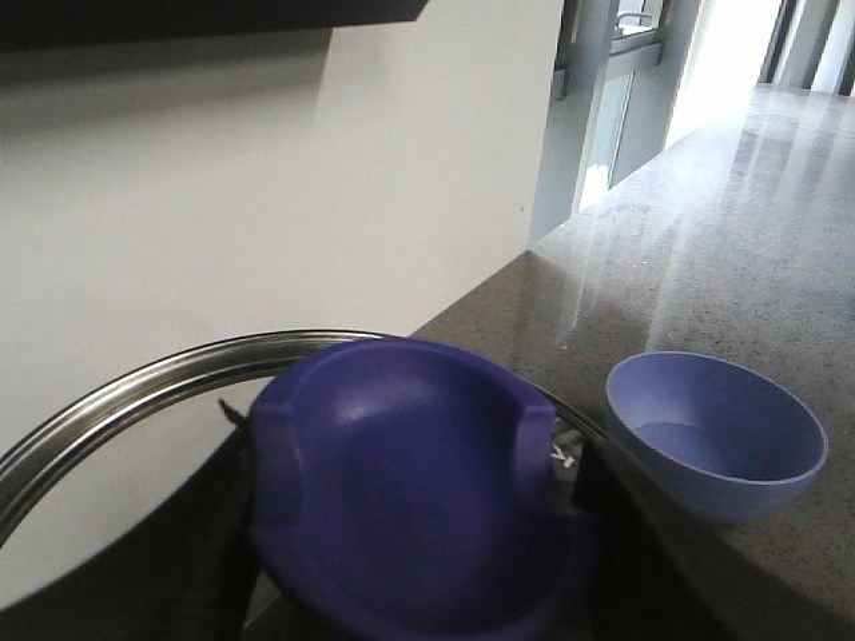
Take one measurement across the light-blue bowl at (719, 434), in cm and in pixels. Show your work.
Real span ~ 14.7 cm
Edge pixels: (641, 354), (789, 501)
Span in the image = sqrt((789 - 641)**2 + (501 - 354)**2) = 209 px
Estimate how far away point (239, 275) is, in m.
0.416
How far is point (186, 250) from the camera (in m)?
0.374
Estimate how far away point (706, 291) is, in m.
0.786
